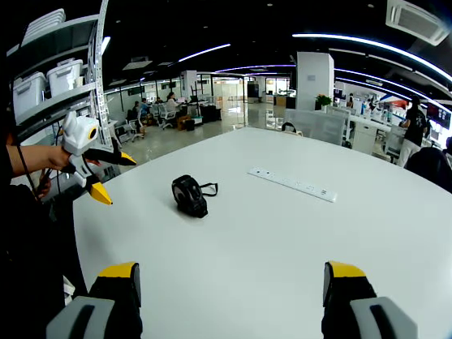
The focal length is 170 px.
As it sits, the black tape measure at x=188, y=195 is 8.5 cm tall.
